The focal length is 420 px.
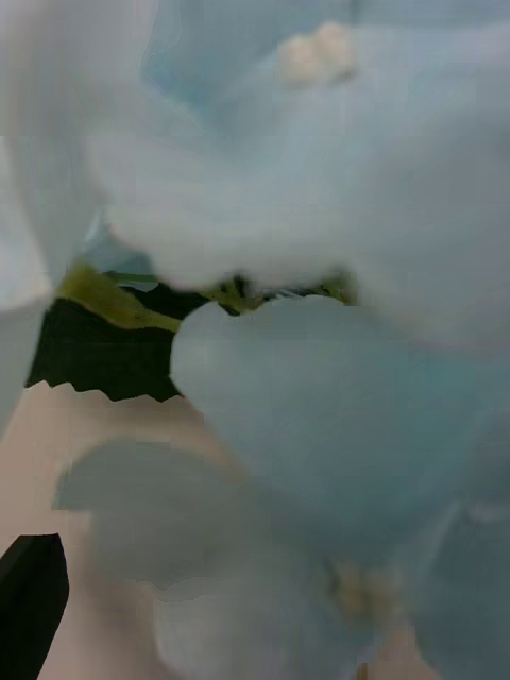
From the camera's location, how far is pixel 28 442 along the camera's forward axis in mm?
120

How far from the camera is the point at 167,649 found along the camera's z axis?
0.115m

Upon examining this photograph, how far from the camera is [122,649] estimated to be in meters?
0.116

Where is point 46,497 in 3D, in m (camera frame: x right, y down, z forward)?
(-0.059, 0.045, 0.118)

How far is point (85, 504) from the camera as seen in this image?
11.9 centimetres

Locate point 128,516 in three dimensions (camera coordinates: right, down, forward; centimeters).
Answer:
(-3.6, 5.1, 11.9)

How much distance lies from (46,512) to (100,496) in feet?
0.051

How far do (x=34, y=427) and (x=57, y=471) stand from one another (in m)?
0.014

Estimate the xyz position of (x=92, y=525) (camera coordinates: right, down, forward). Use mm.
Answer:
(-46, 53, 119)

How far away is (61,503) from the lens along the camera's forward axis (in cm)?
11.8

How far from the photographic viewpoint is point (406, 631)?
11.9 centimetres

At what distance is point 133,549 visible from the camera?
0.119 meters

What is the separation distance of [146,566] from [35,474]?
0.041m

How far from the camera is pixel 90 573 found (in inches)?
4.63

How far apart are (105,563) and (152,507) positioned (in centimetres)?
2.1

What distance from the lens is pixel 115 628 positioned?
11.7 cm
